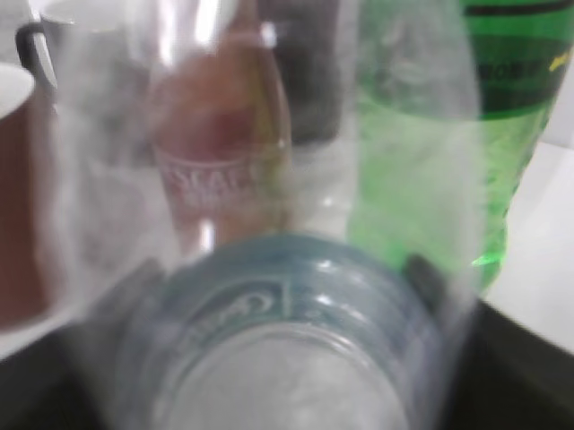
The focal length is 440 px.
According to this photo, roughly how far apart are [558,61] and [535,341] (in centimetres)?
7.4

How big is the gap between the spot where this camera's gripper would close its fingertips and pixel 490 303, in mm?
104

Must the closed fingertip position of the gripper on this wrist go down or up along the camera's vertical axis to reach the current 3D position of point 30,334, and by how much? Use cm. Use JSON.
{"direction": "down", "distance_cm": 2.7}

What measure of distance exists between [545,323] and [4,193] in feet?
0.668

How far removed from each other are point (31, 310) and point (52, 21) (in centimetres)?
16.9

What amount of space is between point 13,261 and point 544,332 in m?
0.198

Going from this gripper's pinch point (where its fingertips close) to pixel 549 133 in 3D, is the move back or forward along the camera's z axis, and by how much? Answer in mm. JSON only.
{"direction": "forward", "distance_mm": 160}

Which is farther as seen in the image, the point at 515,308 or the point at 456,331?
the point at 515,308

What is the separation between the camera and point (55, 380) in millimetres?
67

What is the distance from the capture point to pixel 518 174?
14.3cm

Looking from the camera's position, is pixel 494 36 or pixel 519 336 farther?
pixel 494 36

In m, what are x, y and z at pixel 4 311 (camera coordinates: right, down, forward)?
(-0.107, 0.042, 0.166)

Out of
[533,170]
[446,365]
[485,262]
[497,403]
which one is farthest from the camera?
[533,170]

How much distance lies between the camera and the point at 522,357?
7.3cm

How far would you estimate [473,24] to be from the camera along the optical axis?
0.103 m

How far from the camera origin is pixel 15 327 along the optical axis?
173mm

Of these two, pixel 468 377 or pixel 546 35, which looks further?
pixel 546 35

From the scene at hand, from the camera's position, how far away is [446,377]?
0.089 m

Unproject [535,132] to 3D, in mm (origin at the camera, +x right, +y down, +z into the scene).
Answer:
(73, -20, 131)

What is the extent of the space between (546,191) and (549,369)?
20.4 cm

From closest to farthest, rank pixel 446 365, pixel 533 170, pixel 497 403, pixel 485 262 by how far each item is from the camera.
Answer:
pixel 497 403 < pixel 446 365 < pixel 485 262 < pixel 533 170

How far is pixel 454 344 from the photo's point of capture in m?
0.084

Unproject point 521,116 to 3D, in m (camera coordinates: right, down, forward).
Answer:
(0.063, -0.022, 0.120)

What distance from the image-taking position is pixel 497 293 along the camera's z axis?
0.185 m

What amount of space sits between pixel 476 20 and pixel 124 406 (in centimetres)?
11.4

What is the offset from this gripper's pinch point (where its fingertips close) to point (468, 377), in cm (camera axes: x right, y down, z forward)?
(3.3, 0.6, -4.3)

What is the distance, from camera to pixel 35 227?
167 mm
